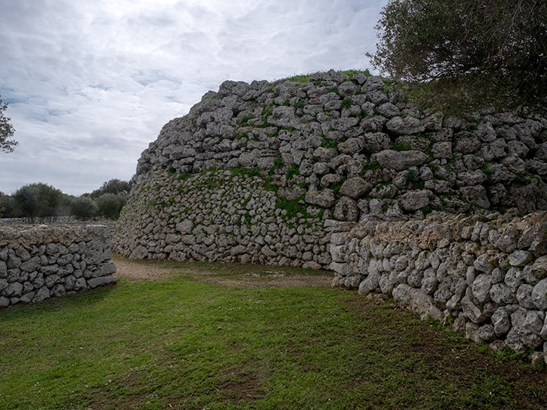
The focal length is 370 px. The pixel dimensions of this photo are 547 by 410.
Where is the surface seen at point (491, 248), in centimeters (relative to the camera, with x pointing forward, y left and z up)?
(534, -318, -63)

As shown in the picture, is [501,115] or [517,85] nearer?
[517,85]

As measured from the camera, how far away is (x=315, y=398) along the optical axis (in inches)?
176

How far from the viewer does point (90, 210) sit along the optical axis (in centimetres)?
3796

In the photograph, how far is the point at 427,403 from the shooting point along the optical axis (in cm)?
408

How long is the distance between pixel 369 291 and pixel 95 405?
232 inches

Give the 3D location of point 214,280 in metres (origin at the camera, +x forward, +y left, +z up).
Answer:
(13.10, 2.06, -2.63)

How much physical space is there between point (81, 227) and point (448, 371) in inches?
416

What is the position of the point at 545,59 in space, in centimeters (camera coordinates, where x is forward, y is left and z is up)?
(757, -561, 301)

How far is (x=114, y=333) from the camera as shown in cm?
755

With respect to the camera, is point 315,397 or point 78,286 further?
point 78,286

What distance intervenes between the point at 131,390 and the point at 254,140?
49.2 feet

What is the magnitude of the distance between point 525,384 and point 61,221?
38.2 meters

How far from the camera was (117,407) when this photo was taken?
15.5ft

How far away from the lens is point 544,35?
7.28 meters

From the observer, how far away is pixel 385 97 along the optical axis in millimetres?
17493

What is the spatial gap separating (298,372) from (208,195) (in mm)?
13813

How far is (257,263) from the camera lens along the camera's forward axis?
51.7ft

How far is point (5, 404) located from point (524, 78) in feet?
35.7

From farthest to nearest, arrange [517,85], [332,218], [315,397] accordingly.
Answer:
1. [332,218]
2. [517,85]
3. [315,397]

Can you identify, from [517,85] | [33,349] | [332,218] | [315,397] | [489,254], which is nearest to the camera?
[315,397]

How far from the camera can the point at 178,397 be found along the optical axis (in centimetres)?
482

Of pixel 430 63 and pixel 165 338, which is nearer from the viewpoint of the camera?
pixel 165 338
